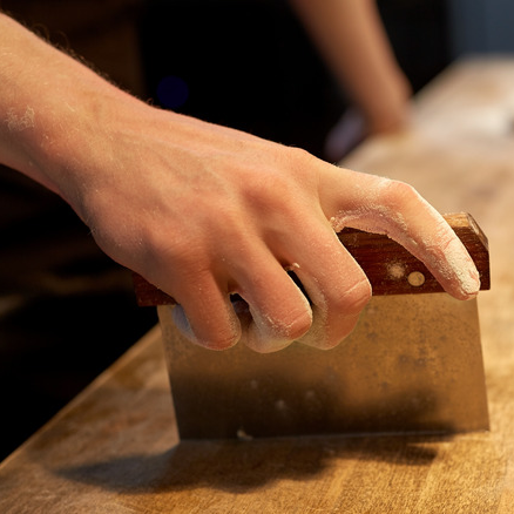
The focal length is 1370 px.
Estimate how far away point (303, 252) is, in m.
0.578
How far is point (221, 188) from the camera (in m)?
0.573
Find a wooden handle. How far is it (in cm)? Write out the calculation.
Pixel: (379, 262)
Opposite edges: (136, 293), (485, 248)
Apparent size = √((485 - 136)² + (293 - 248)²) = 352 px
Physical size ≈ 16.0 cm
Depth = focal length × physical size / apparent size = 1370 × 16.0 / 352 = 62.3 cm
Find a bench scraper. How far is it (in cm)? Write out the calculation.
Pixel: (352, 376)
Opposite edges: (173, 397), (475, 333)
Apparent size = √((475 - 173)² + (397 - 333)²) = 309 px
Physical size ≈ 15.1 cm
Depth = focal length × physical size / apparent size = 1370 × 15.1 / 309 = 66.9 cm
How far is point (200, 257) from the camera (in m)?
0.573
